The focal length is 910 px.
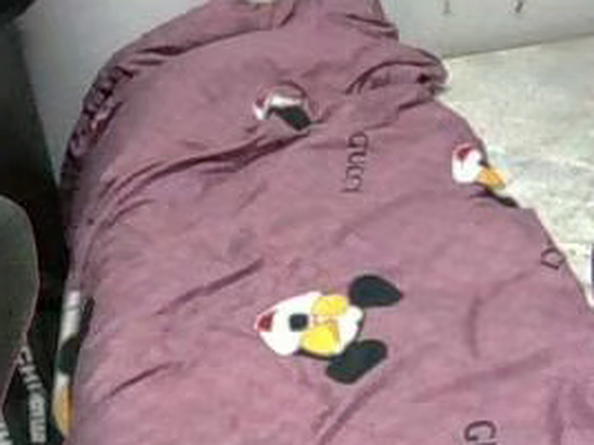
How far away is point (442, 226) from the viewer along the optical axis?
0.858 metres

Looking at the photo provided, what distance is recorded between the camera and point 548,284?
76.6cm

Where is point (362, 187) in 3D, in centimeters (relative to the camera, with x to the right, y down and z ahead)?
(6.8, -3.8, 94.4)

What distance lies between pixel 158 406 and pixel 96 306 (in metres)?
0.177

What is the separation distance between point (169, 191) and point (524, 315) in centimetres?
41.2

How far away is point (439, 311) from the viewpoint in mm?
743

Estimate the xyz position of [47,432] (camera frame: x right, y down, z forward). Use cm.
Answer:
(-28.6, 24.1, 103.7)

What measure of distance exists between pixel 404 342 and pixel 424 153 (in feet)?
1.083

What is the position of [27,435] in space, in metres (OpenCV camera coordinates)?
(-0.308, 0.243, 1.032)

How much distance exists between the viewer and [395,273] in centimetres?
79.9

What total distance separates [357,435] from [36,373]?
0.524 m

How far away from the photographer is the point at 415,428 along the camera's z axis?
62.7 centimetres

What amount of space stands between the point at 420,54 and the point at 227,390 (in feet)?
2.147

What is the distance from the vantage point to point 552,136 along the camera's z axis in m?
1.060

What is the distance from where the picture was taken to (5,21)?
93.9 centimetres

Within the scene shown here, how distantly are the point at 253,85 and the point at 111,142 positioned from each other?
18.9 centimetres

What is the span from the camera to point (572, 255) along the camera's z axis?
831 mm

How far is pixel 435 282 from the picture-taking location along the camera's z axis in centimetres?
77.9
